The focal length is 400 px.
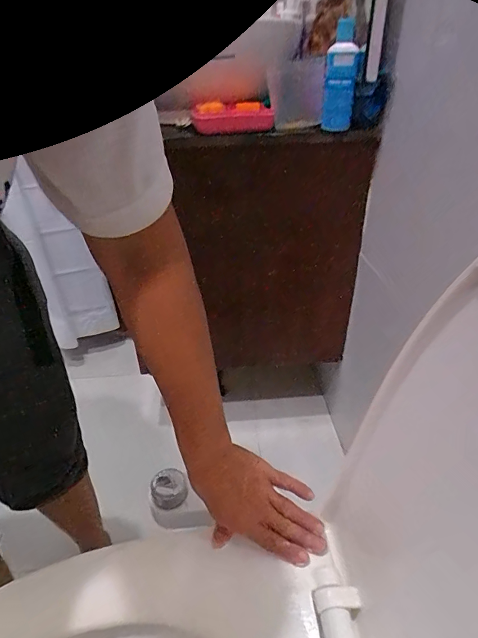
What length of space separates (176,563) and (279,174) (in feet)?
2.311

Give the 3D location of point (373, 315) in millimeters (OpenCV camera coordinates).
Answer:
(306, -7, 919)

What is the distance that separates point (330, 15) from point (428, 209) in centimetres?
43.6

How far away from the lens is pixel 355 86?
719 mm

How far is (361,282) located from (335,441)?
1.616 feet

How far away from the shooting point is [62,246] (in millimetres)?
1253

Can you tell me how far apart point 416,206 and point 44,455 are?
0.672 meters

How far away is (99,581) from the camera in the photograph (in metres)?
0.412

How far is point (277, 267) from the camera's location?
883mm

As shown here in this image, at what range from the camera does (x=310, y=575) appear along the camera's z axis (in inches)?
15.38

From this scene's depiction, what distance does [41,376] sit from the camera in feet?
1.919

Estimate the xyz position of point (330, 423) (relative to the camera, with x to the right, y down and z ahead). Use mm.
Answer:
(268, 306, 1178)

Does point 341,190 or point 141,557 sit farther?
point 341,190

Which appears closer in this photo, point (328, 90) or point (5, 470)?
point (5, 470)

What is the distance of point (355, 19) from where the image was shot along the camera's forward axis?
69.5 cm

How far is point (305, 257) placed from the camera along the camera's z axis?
0.840 metres

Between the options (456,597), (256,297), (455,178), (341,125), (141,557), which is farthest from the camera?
(256,297)

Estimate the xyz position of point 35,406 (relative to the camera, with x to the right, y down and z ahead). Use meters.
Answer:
(-0.293, 0.126, 0.581)

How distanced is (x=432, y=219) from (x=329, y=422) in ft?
2.496

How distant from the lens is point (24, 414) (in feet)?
1.898

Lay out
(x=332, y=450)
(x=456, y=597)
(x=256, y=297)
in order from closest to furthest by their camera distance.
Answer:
(x=456, y=597)
(x=256, y=297)
(x=332, y=450)

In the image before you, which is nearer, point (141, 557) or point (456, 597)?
point (456, 597)

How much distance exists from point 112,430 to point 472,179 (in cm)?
108.7
